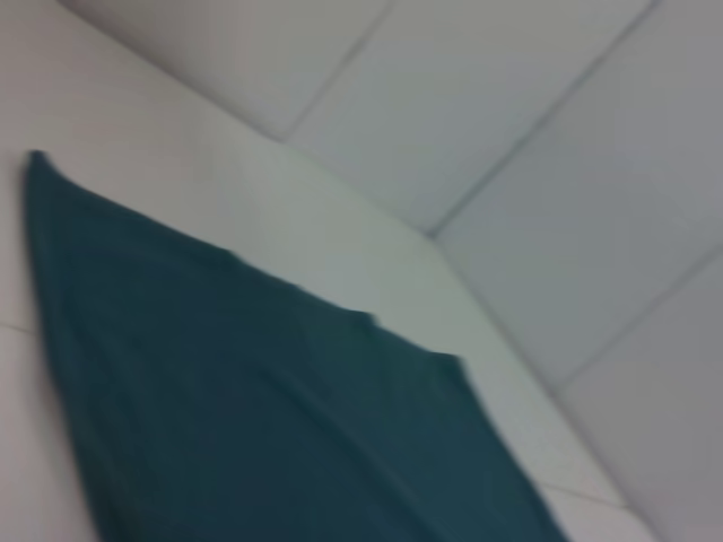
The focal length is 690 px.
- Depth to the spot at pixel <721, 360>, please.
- Estimated at 92 cm.
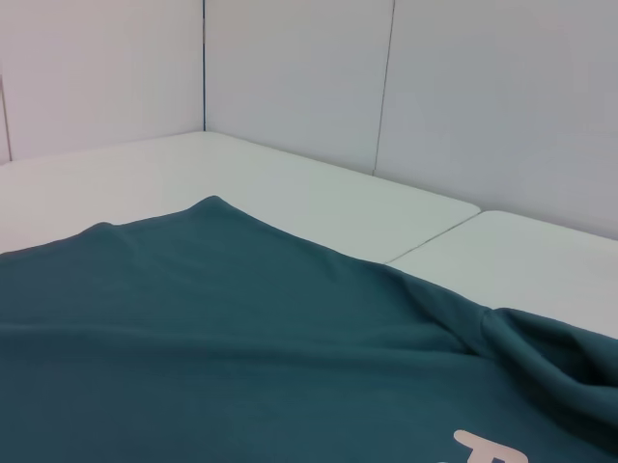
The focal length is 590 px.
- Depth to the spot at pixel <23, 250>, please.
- Estimated at 60 cm.
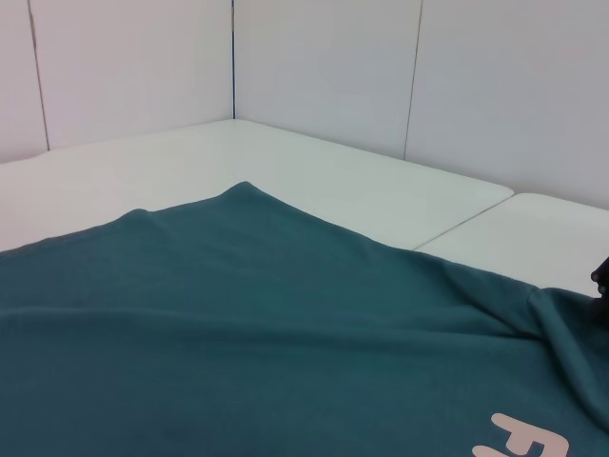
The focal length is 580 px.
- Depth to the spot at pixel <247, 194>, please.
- Estimated at 73 cm.
